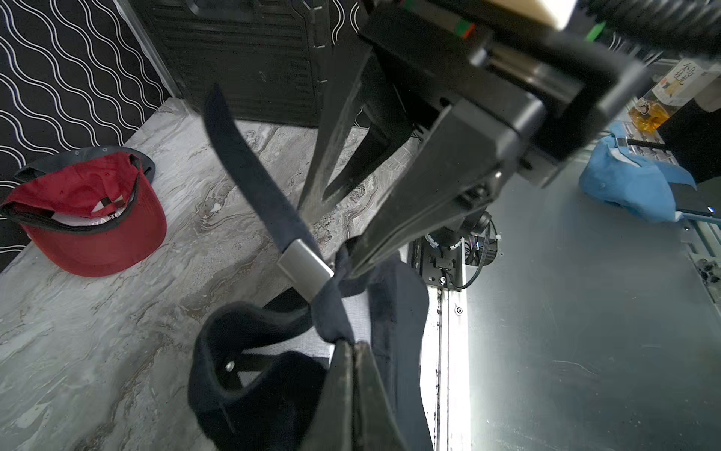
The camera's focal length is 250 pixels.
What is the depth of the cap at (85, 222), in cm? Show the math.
Real span ≈ 21.4 cm
Opposite edges: (64, 167), (105, 275)
Apparent span = √((105 - 64)² + (275 - 167)²) = 116 px
Distance from the camera = focal length × real span / apparent span = 250 × 21.4 / 116 = 46.1 cm
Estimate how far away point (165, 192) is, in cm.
53.9
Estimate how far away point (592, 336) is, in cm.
40.3
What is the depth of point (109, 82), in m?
0.584
